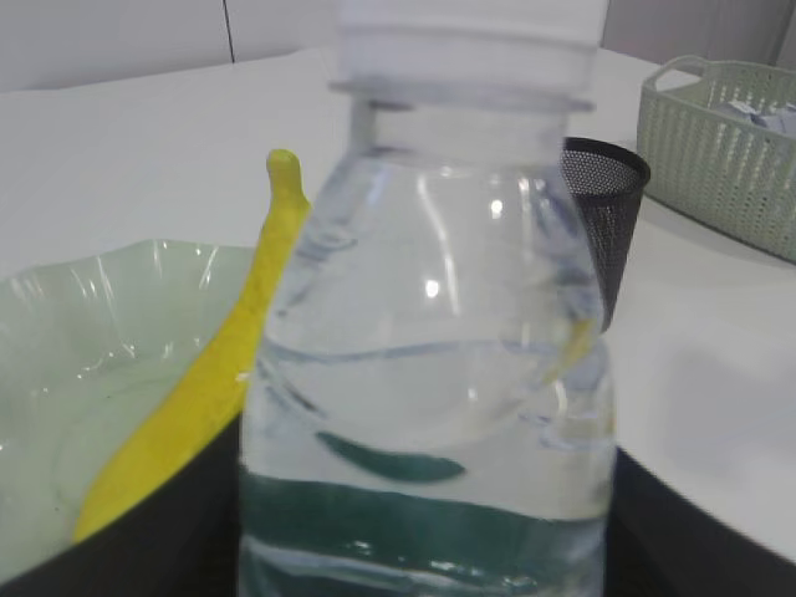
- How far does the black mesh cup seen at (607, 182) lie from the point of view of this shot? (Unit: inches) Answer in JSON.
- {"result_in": 15.2}
